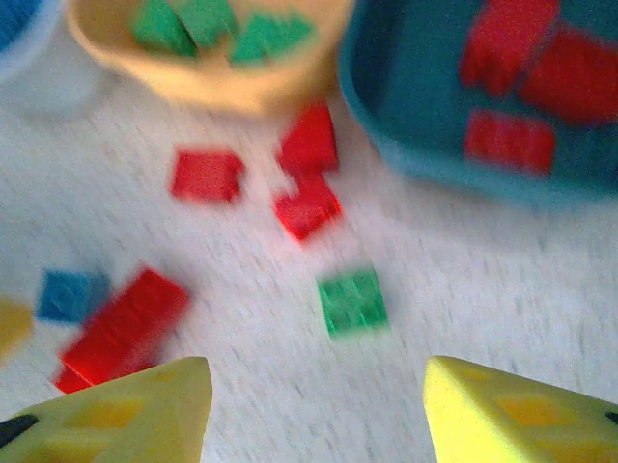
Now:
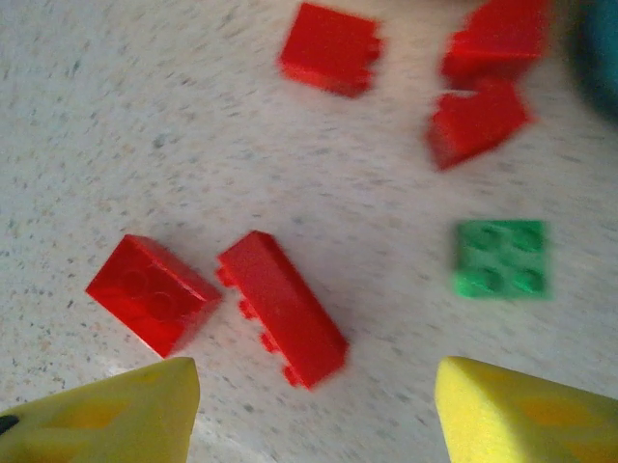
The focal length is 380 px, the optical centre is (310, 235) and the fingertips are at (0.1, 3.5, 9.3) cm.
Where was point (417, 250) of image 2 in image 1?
[295, 306]
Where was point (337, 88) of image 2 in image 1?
[217, 203]
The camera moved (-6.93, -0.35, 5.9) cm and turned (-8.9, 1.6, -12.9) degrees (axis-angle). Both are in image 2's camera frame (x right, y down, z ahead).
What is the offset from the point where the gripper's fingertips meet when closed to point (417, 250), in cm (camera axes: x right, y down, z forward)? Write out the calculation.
Same point in image 1: (295, 306)
Lens distortion: small
With the camera's turn undone = (295, 306) rotated by (8.9, -1.6, 12.9) degrees = (276, 241)
Parallax in x = 276 - 417 = -141 px
Pixels from centre = 276 - 310 = -34 px
Depth = (focal length × move right - pixels from centre × move ahead) / parallax = (380 × (-6.93) - (-34) × 5.9) / (-141) = (-2633.4 - (-200.6)) / (-141) = -2432.8 / (-141) = 17.3 cm
Right of the camera = (x - centre x) × depth / focal length = (417 - 310) × 17.3 / 380 = 4.9 cm
Down from the camera = (y - centre y) × depth / focal length = (250 - 235) × 17.3 / 380 = 0.7 cm
From the fingertips = (right, down, depth) - fingertips = (4.9, 0.7, 17.3) - (0.1, 3.5, 9.3) = (4.8, -2.8, 8.0) cm
Would closing now pinch that exact spot? no
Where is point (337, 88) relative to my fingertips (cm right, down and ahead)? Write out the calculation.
Same point in image 1: (217, 203)
Lens distortion: small
With the camera's turn undone = (217, 203) rotated by (8.9, -1.6, 12.9) degrees = (219, 120)
Parallax in x = 219 - 337 = -118 px
Pixels from centre = 219 - 310 = -91 px
Depth = (focal length × move right - pixels from centre × move ahead) / parallax = (380 × (-6.93) - (-91) × 5.9) / (-118) = (-2633.4 - (-536.9)) / (-118) = -2096.5 / (-118) = 17.8 cm
Right of the camera = (x - centre x) × depth / focal length = (337 - 310) × 17.8 / 380 = 1.3 cm
Down from the camera = (y - centre y) × depth / focal length = (88 - 235) × 17.8 / 380 = -6.9 cm
From the fingertips = (right, down, depth) - fingertips = (1.3, -6.9, 17.8) - (0.1, 3.5, 9.3) = (1.2, -10.4, 8.5) cm
Would closing now pinch that exact spot? no
